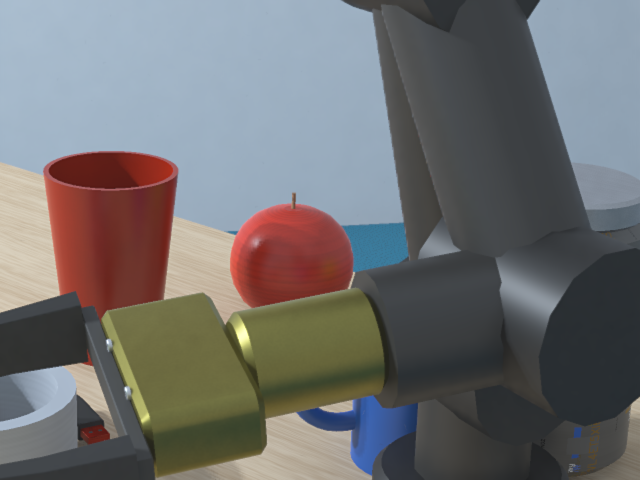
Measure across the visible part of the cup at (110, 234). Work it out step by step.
Real size ≈ 6.8 cm
Edge pixels: (53, 242), (171, 226)
Size in pixels = √((171 - 53)² + (242 - 226)²) = 119 px
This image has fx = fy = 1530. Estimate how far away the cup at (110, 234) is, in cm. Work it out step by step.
Distance from the camera = focal length · real size / size in pixels = 1530 · 6.8 / 119 = 87.4 cm
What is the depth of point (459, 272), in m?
0.57
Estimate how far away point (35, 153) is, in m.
3.53
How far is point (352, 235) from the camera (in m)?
3.72
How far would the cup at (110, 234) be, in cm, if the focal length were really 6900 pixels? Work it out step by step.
Distance from the camera = focal length · real size / size in pixels = 6900 · 6.8 / 119 = 394.3 cm
